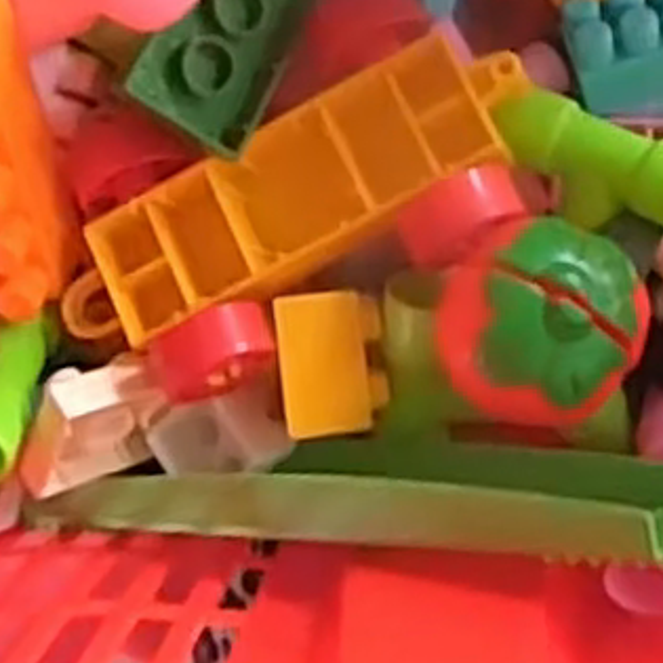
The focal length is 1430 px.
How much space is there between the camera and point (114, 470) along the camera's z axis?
35.6 centimetres

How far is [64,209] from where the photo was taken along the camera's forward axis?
1.124 ft

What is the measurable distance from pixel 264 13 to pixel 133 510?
120 millimetres

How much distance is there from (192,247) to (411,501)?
8.5 centimetres

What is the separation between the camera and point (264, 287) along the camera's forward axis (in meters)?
0.329

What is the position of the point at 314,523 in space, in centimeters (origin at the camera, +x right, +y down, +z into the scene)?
(-0.3, 4.1, 31.6)

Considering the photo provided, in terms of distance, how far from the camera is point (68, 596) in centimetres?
32.7

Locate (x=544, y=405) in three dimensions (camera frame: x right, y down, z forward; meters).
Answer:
(0.044, 0.015, 0.295)

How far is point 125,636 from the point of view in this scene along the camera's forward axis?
0.305 meters

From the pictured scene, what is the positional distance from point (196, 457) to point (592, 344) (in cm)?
11.4

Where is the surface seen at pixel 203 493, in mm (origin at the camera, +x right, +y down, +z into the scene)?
(-29, 36, 335)

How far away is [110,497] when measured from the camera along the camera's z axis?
34.9cm

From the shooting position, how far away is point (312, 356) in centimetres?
32.7

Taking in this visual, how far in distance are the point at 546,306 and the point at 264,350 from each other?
0.072 m

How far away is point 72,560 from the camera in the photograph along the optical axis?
352 millimetres

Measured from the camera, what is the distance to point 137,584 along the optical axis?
0.333 m
